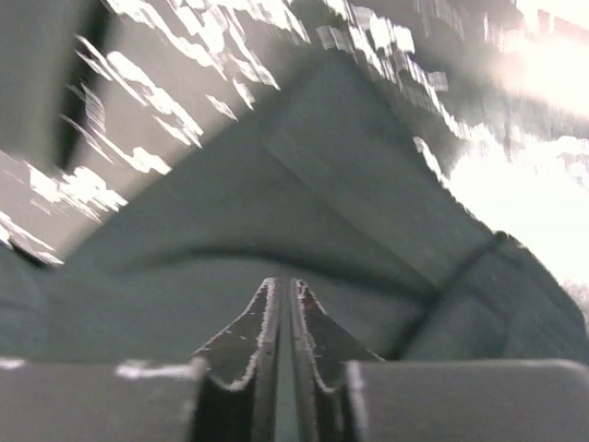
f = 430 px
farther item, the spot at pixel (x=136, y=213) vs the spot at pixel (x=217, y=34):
the spot at pixel (x=136, y=213)
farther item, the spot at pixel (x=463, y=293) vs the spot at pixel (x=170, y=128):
the spot at pixel (x=170, y=128)
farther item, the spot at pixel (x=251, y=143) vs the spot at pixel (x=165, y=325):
the spot at pixel (x=165, y=325)
